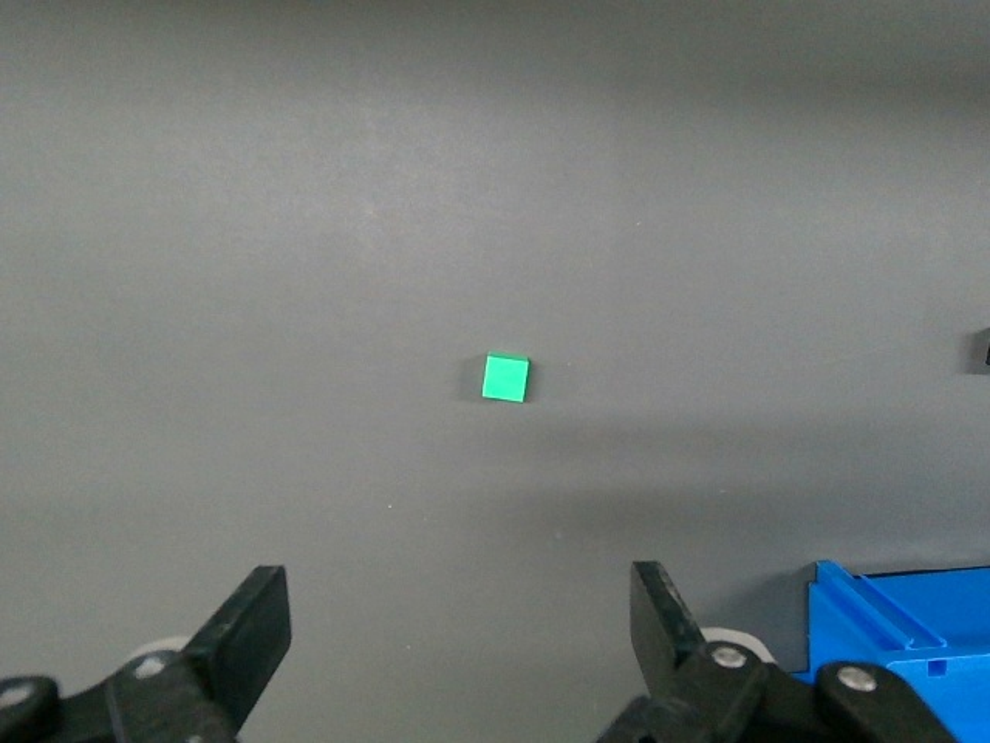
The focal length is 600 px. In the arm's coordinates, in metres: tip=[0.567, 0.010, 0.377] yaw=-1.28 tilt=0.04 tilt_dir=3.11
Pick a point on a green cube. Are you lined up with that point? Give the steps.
Green cube: pixel (506, 372)
Going straight down, the gripper lands at: (493, 398)
Error right in the picture: about 0.012 m
Error up in the picture: about 0.023 m
Picture right, in the arm's axes = (cos(yaw), sin(yaw)) = (cos(-1.28), sin(-1.28)) = (0.287, -0.958)
Picture up, in the arm's axes = (-sin(yaw), cos(yaw)) = (0.958, 0.287)
Move = error right * picture right + error up * picture up = 0.012 * (0.287, -0.958) + 0.023 * (0.958, 0.287) = (0.025, -0.005) m
Target = tip + move = (0.567, 0.010) + (0.025, -0.005) = (0.592, 0.005) m
Distance to move = sqrt(0.025^2 + (-0.005)^2) = 0.025 m
Lined up (within 0.02 m)? 0.025 >= 0.02, so no
